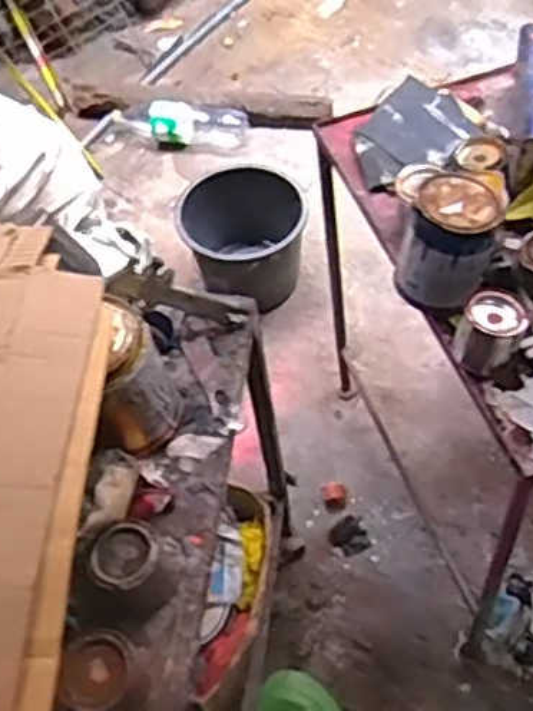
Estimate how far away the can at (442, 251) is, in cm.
101.0
